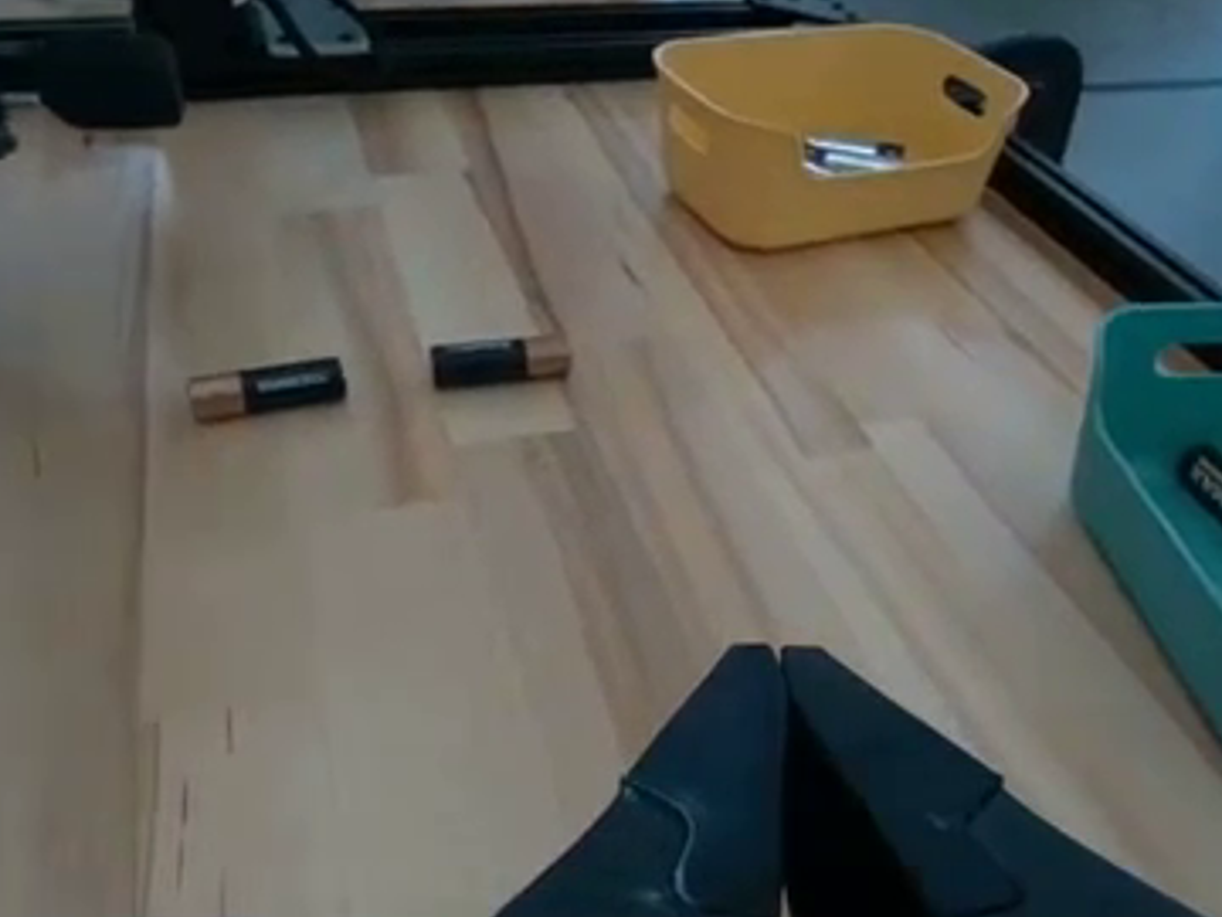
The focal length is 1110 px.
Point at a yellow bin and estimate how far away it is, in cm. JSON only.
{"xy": [860, 79], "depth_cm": 54.1}
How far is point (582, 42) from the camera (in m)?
0.619
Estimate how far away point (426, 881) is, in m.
0.242
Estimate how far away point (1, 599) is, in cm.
29.4
